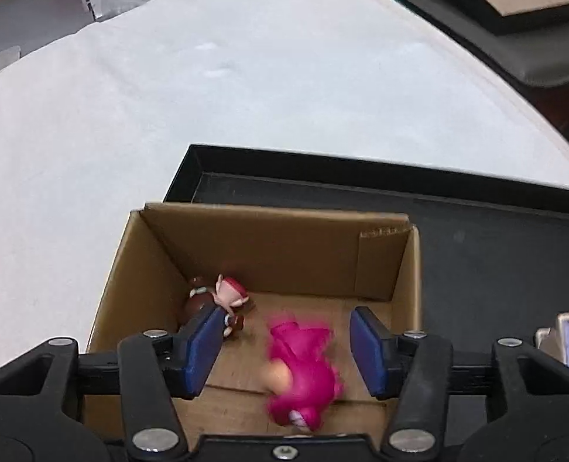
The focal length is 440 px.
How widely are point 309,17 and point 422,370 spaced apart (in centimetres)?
46.5

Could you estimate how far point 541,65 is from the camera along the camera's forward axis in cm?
41.5

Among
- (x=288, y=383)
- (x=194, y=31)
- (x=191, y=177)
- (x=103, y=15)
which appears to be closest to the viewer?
(x=288, y=383)

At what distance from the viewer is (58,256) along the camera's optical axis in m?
0.32

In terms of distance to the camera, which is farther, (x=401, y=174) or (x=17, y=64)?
(x=17, y=64)

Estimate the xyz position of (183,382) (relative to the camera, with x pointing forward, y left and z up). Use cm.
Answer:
(9.3, 2.3, -3.4)

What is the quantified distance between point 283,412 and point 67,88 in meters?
0.43

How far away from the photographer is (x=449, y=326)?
0.26 meters

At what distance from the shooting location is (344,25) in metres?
0.44

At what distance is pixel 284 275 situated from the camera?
0.25m

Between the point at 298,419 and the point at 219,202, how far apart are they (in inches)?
6.95

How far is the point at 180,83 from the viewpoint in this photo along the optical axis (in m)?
0.42

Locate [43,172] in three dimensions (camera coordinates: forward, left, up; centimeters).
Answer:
(37.2, 23.2, 5.4)

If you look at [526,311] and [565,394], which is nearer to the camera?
[565,394]

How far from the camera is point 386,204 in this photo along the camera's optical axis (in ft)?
1.01

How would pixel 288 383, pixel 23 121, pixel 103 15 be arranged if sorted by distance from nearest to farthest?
pixel 288 383 → pixel 23 121 → pixel 103 15

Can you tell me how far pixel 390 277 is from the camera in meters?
0.23

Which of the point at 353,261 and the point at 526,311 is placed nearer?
the point at 353,261

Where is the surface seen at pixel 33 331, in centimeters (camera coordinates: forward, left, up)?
(28.2, 18.7, -7.7)

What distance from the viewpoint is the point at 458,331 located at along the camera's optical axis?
25.7 centimetres

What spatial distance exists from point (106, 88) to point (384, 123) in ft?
0.97

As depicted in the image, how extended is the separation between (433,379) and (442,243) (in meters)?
0.23

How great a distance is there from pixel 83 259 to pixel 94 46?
0.32 m
